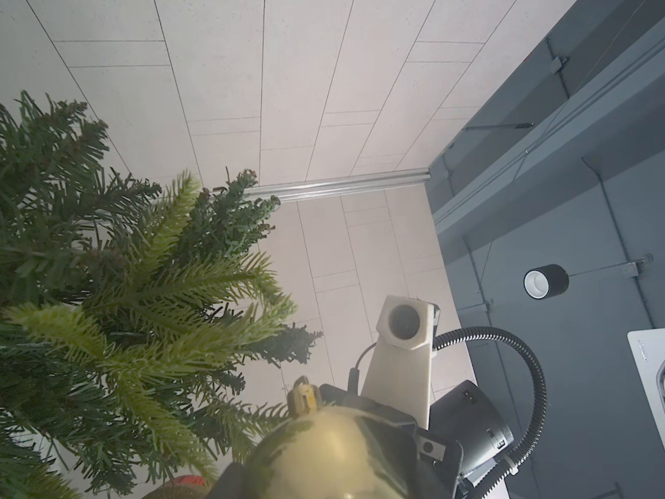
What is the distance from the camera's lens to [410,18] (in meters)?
0.548

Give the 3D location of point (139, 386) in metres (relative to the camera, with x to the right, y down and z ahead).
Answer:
(-0.085, 0.057, 0.145)

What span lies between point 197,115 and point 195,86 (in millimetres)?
64

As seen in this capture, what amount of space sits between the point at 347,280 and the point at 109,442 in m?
0.749

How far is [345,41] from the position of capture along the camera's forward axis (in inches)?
21.94

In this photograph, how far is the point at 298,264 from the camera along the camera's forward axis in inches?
34.57

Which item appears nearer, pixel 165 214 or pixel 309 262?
pixel 165 214

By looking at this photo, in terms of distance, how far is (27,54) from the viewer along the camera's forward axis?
0.431 meters

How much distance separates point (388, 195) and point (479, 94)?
0.353 meters

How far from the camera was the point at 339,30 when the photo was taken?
53.9 centimetres

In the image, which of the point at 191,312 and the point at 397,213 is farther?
the point at 397,213

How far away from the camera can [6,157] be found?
174 mm

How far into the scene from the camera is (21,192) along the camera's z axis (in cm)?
17.5

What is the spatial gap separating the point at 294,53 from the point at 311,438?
1.899 feet

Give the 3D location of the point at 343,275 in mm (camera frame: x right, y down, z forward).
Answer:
(27, 70, 909)

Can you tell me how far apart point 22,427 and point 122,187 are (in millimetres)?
143

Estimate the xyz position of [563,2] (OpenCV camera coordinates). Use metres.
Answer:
(0.370, -0.368, 0.582)

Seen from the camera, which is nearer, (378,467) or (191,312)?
(378,467)

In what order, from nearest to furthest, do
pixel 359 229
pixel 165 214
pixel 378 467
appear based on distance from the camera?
pixel 378 467 < pixel 165 214 < pixel 359 229

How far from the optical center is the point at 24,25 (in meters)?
0.405

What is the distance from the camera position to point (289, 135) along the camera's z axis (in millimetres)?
737

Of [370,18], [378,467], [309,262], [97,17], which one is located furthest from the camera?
[309,262]

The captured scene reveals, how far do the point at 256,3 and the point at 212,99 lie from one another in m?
0.174
